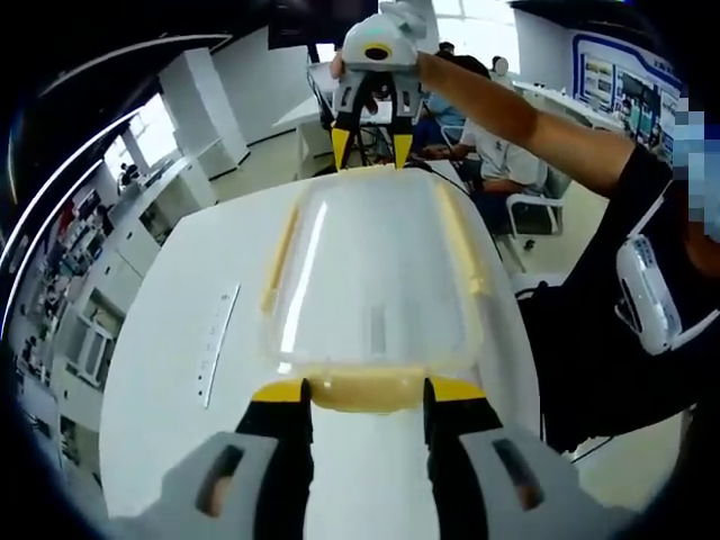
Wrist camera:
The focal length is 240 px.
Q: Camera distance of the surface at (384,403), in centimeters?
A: 11 centimeters.
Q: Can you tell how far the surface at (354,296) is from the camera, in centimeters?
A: 18 centimeters.
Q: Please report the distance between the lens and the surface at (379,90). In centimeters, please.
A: 24 centimeters.
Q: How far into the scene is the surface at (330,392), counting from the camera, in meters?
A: 0.11 meters.
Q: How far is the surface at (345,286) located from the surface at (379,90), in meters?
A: 0.25 meters.
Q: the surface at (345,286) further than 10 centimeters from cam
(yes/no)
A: Yes.
